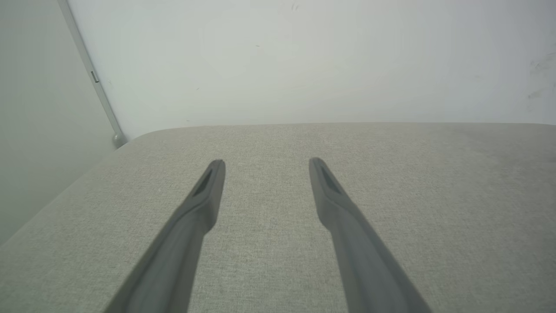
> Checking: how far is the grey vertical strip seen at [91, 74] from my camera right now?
around 0.672 meters
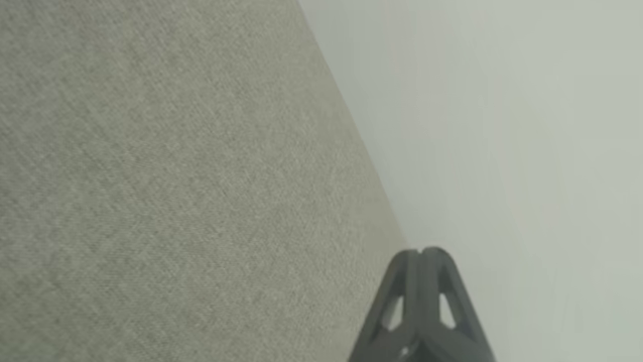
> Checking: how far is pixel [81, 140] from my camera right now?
around 0.185 meters
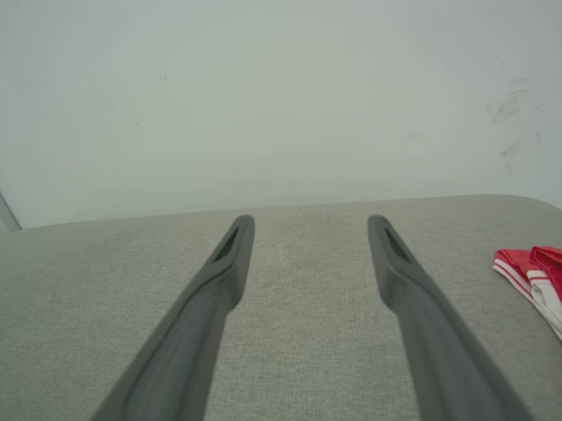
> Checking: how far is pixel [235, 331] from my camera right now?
around 0.269 meters
